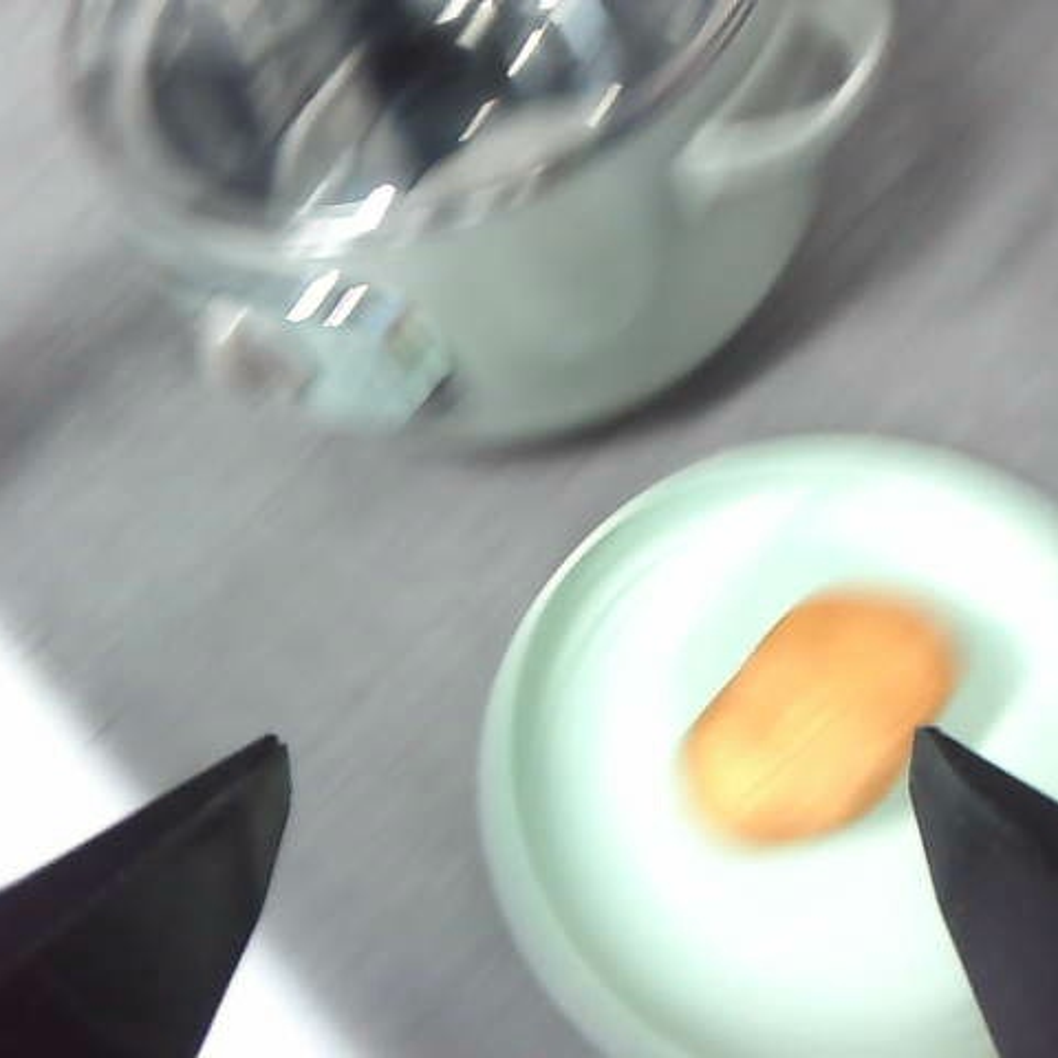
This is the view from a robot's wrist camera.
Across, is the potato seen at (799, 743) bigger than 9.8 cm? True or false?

False

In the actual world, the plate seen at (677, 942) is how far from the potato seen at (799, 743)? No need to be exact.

8 cm

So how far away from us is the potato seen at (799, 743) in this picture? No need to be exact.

27 cm

